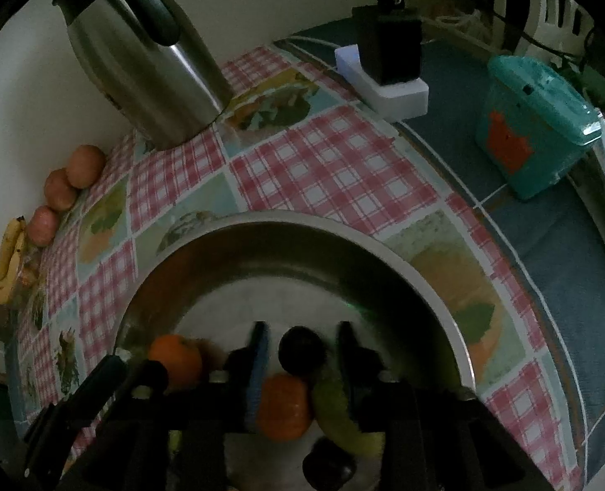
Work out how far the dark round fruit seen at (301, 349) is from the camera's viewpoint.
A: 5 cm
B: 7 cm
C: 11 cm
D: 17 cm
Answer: C: 11 cm
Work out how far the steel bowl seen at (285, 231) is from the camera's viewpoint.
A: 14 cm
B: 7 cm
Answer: A: 14 cm
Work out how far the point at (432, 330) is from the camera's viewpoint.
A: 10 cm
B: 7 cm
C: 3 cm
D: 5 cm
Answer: A: 10 cm
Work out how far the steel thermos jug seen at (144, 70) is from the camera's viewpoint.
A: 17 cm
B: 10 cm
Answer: A: 17 cm
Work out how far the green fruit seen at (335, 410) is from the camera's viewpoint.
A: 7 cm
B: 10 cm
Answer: B: 10 cm
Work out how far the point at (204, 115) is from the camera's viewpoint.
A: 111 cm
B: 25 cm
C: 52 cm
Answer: B: 25 cm
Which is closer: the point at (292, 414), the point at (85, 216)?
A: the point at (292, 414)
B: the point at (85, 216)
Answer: A: the point at (292, 414)
